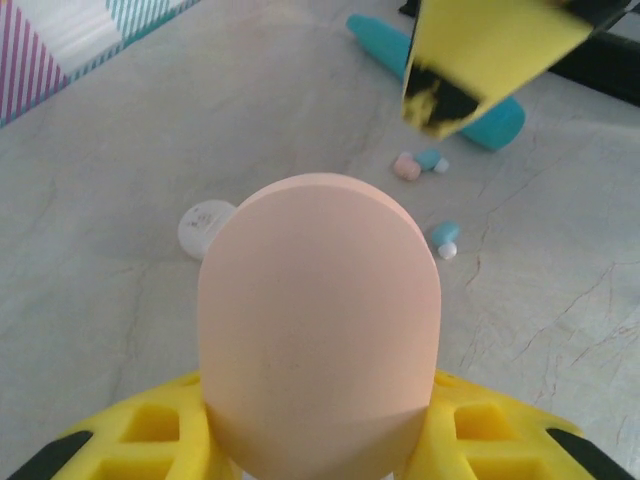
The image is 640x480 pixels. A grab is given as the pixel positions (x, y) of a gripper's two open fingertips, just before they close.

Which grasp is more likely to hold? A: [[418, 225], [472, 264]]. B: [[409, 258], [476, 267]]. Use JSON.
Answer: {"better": "A", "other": "slips"}

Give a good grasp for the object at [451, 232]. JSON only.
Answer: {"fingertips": [[400, 229], [489, 254]]}

